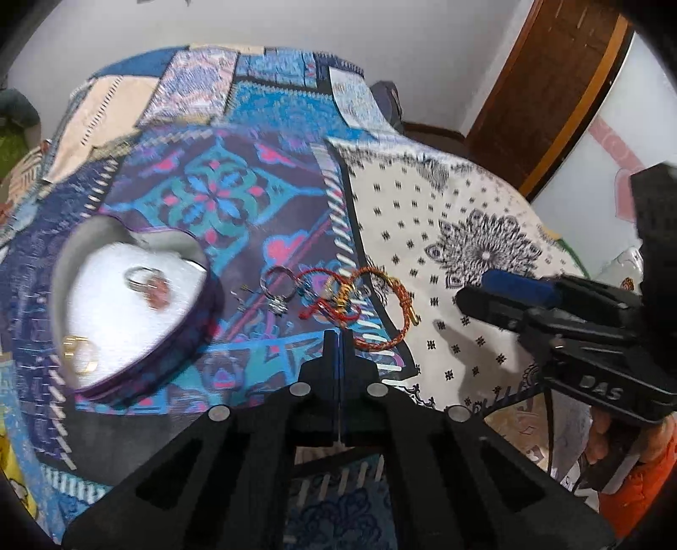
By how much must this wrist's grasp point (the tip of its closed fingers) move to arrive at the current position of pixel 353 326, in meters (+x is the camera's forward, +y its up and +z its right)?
(0.024, 0.002, 0.008)

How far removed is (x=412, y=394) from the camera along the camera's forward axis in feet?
0.429

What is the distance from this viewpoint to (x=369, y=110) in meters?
0.514

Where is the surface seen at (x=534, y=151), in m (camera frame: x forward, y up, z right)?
(1.196, 0.782, 1.256)

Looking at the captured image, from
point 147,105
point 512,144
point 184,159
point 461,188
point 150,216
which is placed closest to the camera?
point 150,216

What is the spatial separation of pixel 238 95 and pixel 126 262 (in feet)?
1.478

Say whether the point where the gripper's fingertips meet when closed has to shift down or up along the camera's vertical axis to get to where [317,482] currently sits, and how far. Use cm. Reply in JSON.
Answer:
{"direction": "down", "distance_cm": 6.5}

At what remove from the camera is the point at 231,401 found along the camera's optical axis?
10.9cm

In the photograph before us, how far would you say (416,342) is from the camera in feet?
0.515

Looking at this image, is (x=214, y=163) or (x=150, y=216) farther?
(x=214, y=163)

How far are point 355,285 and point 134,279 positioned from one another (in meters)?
0.137

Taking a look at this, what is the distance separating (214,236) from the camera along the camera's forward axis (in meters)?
0.151

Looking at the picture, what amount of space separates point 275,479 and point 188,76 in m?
0.648

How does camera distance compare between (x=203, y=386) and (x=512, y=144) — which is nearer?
(x=203, y=386)

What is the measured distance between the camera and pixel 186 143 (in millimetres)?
181

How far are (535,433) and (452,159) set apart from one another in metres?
0.335

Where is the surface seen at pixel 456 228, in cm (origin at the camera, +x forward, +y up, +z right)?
(22.5, 4.2, 10.9)

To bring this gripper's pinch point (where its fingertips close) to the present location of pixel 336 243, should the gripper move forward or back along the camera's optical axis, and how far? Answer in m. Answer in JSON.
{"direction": "forward", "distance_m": 0.051}

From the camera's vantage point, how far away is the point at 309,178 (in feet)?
0.622

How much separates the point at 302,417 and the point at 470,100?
225.6 centimetres

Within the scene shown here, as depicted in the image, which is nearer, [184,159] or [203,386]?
[203,386]

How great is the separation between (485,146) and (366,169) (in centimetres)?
195.3

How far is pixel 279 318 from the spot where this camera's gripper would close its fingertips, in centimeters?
3.9

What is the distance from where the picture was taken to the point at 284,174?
185 millimetres

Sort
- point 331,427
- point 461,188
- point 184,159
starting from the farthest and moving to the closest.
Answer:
1. point 461,188
2. point 184,159
3. point 331,427

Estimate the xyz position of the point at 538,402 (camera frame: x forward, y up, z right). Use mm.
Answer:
(125, -91, 139)

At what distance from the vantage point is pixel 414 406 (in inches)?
2.74
